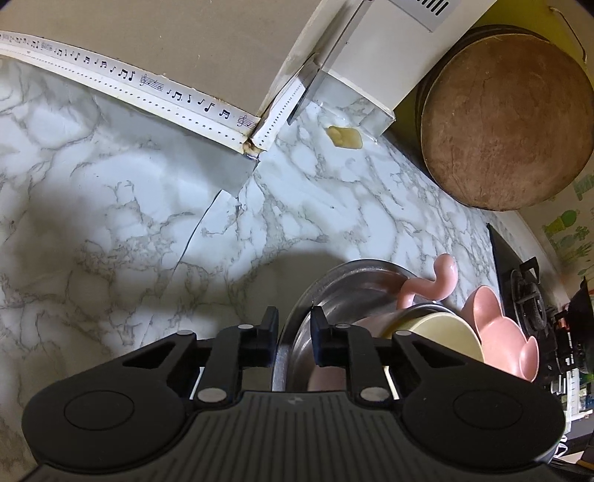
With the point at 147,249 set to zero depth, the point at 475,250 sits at 25.5 cm.
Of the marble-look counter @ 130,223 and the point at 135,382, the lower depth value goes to the point at 135,382.
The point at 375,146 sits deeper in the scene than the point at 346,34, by 15.7 cm.
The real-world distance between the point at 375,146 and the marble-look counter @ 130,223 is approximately 36.5 cm.
